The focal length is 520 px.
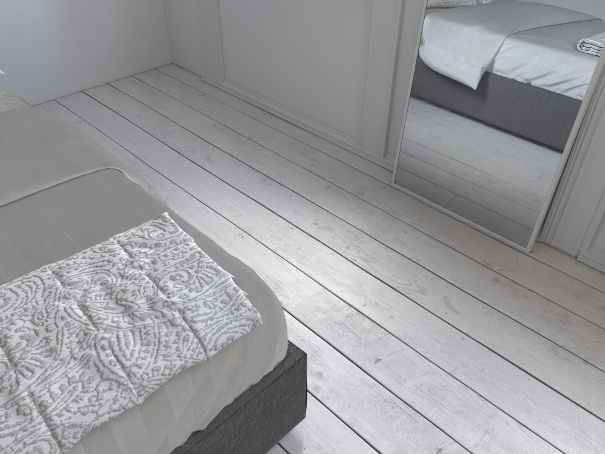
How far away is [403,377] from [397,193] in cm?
98

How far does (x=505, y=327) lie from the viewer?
1.74 m

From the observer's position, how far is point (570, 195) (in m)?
1.93

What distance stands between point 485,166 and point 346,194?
61 centimetres

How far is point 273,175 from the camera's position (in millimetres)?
2464

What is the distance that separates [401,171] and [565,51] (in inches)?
32.9

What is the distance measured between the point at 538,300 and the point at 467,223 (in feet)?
1.51

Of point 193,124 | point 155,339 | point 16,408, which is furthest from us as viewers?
point 193,124

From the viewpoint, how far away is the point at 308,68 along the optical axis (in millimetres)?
2659

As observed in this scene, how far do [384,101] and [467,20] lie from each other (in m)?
0.57

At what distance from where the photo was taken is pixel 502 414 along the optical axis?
149 centimetres

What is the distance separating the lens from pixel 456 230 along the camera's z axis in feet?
7.05

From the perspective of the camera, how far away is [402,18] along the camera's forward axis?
2.14 m

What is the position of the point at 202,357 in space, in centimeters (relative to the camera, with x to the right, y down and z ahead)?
(-19, 25, 99)

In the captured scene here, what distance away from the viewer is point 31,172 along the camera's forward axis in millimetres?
1421

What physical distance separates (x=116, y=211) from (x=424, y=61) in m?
1.33

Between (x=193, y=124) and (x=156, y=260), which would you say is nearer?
(x=156, y=260)

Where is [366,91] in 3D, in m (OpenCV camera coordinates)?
(0.30, -0.61, 2.42)

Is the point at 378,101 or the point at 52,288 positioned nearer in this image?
the point at 52,288

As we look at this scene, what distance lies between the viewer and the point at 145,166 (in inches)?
99.2

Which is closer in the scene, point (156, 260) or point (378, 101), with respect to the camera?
point (156, 260)

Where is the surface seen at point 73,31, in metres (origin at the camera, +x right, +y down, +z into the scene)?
(-1.32, -1.11, 3.02)

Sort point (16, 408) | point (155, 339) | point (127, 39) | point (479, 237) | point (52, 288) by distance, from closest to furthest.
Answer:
point (16, 408) → point (155, 339) → point (52, 288) → point (479, 237) → point (127, 39)
